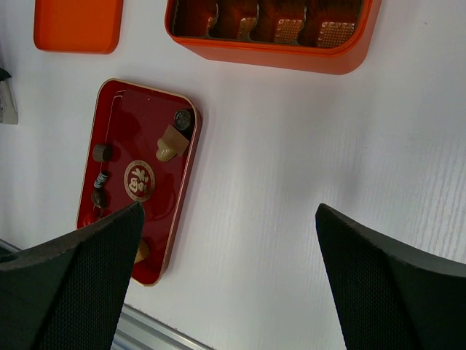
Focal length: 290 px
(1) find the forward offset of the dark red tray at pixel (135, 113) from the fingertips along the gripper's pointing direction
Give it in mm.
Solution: 220 mm.
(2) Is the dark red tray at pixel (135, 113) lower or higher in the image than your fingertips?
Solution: Higher.
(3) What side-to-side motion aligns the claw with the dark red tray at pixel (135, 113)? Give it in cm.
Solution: Left: 12.9 cm.
